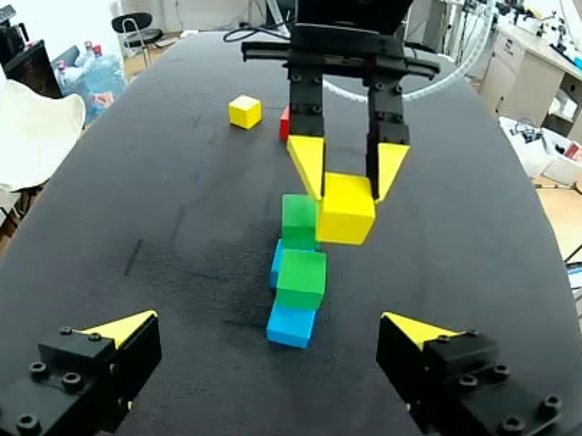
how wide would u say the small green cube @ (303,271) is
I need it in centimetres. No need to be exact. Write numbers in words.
Three centimetres.

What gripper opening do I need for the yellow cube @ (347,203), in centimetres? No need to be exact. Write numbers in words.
Three centimetres.

